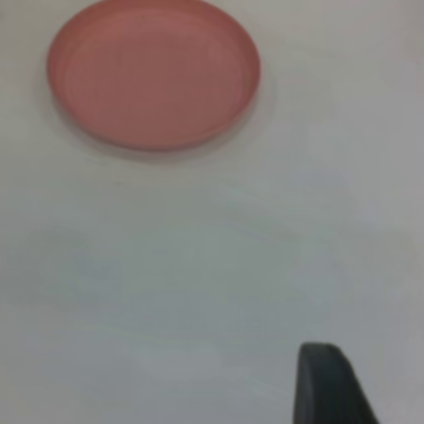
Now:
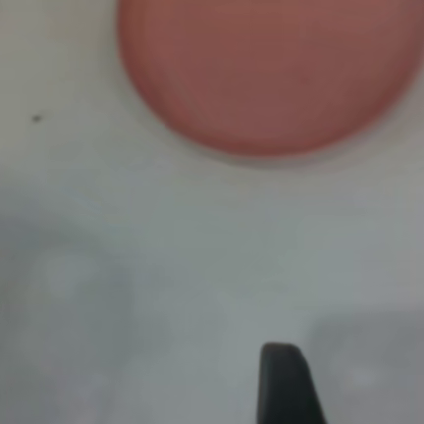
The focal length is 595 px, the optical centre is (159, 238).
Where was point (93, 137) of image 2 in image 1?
[21, 140]
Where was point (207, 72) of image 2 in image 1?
[110, 104]
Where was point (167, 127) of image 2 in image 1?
[79, 136]
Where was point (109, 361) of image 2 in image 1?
[20, 291]
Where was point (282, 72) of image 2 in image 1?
[162, 108]
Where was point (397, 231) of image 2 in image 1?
[241, 204]
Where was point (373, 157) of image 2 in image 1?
[223, 161]
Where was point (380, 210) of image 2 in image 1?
[229, 192]
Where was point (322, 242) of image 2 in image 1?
[190, 210]
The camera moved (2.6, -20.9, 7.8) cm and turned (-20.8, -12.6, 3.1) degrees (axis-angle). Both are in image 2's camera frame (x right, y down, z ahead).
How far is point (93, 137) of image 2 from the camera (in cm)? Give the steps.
Match in image 1: (21, 140)
Lens distortion: small
Without the rotation = (21, 140) rotated by (20.8, 12.6, -3.1) degrees = (134, -96)
Disparity in y = -96 − 137 = -233 px
Pixels from centre = -96 − 238 = -334 px
Depth = (focal length × move down − pixels from centre × move ahead) ÷ disparity = (595 × (-20.9) − (-334) × 7.8) ÷ (-233) = (-12435.5 − (-2605.2)) ÷ (-233) = -9830.3 ÷ (-233) = 42.2 cm
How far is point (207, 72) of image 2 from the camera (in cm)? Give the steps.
Match in image 1: (110, 104)
Lens distortion: small
Without the rotation = (110, 104) rotated by (20.8, 12.6, -3.1) degrees = (231, -158)
Disparity in y = -158 − 72 = -230 px
Pixels from centre = -158 − 238 = -396 px
Depth = (focal length × move down − pixels from centre × move ahead) ÷ disparity = (595 × (-20.9) − (-396) × 7.8) ÷ (-230) = (-12435.5 − (-3088.8)) ÷ (-230) = -9346.7 ÷ (-230) = 40.6 cm
